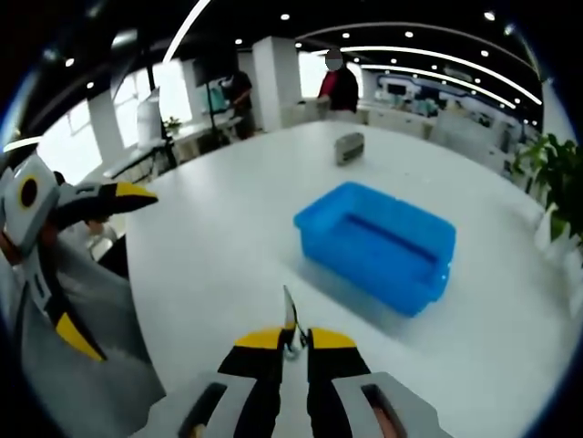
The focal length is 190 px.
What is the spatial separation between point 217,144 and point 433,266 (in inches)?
80.30

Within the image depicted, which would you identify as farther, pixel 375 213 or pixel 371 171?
pixel 371 171

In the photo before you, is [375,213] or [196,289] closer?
[196,289]

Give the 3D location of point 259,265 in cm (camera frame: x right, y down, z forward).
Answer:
(-4.3, 4.1, 23.4)

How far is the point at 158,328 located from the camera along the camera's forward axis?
0.165m

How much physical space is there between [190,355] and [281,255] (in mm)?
162

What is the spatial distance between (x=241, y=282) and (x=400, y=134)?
3.279ft

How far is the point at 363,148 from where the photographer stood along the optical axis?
0.477m

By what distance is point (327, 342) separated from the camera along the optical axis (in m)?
0.082

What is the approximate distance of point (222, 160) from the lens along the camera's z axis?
1.910 feet

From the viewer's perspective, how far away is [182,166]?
24.15 inches

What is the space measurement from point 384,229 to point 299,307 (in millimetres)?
163

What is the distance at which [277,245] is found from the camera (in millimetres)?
258

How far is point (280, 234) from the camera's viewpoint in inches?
10.84

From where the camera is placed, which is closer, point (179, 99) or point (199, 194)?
point (199, 194)

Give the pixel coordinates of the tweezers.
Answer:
(291, 315)

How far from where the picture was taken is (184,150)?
228.1 centimetres

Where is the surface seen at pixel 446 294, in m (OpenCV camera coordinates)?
(0.184, 0.075, 0.170)
